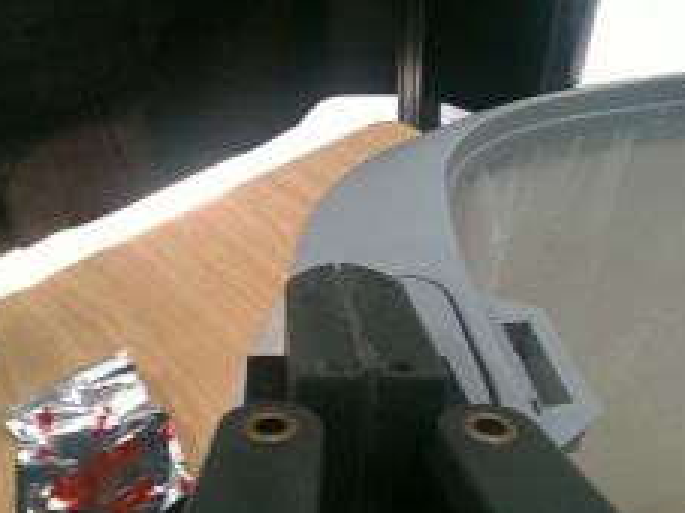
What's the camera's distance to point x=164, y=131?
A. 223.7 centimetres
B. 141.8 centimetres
B. 141.8 centimetres
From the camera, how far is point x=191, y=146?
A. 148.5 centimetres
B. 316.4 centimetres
A. 148.5 centimetres
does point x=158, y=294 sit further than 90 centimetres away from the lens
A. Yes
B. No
B. No
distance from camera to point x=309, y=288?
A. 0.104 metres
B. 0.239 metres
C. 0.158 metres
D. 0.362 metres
A. 0.104 metres
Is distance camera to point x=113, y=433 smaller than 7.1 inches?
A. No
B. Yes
A. No
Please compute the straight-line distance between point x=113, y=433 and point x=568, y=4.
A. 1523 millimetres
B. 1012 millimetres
A. 1523 millimetres
